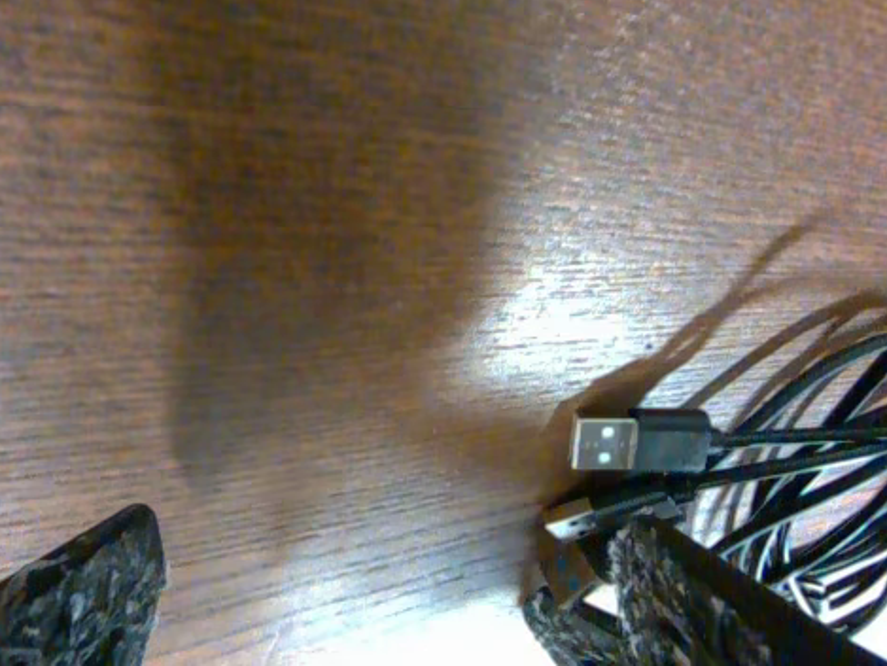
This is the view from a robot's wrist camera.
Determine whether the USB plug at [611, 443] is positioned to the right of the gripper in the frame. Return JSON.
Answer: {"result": true}
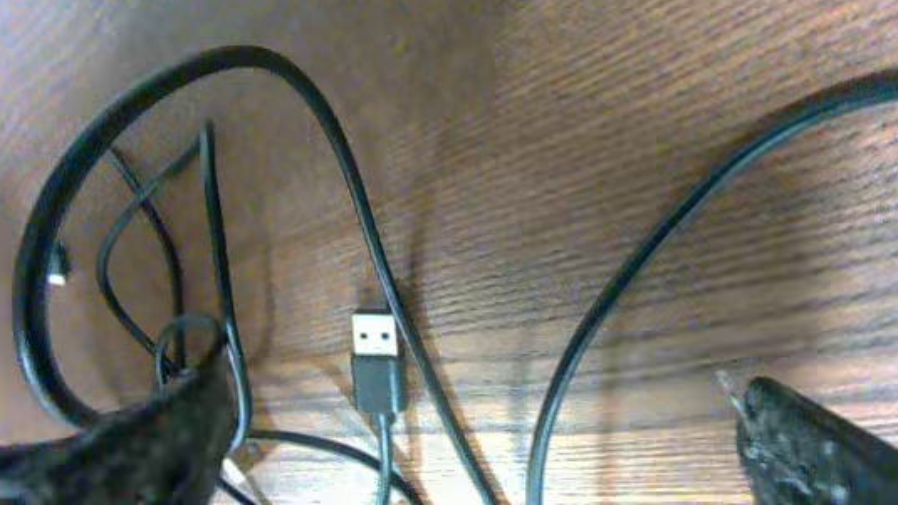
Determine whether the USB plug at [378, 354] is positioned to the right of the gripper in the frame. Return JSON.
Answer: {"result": false}
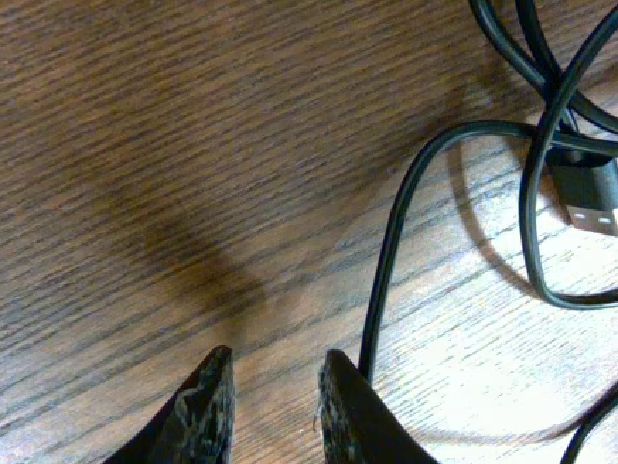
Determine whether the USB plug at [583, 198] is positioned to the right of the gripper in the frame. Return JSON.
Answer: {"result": true}
